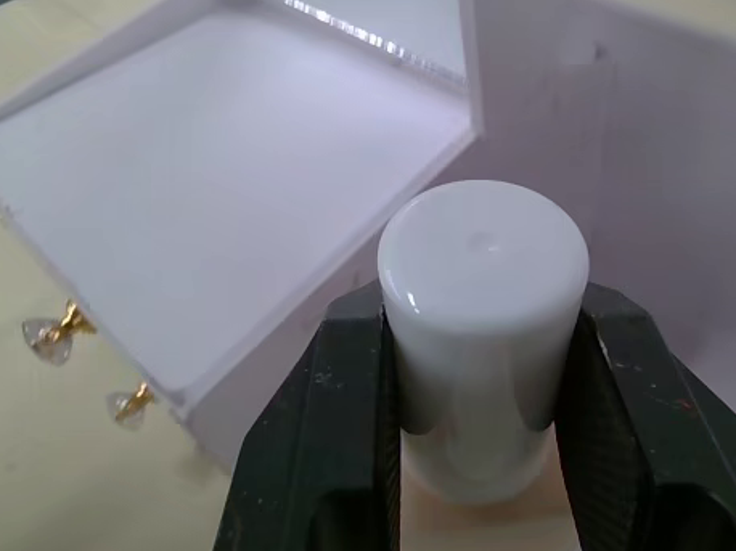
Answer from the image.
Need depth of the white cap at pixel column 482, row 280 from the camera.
The camera is 7.3 cm from the white cap at pixel column 482, row 280.
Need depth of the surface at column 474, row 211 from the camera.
The camera is 8.2 cm from the surface at column 474, row 211.
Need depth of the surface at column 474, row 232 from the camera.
The camera is 7.9 cm from the surface at column 474, row 232.
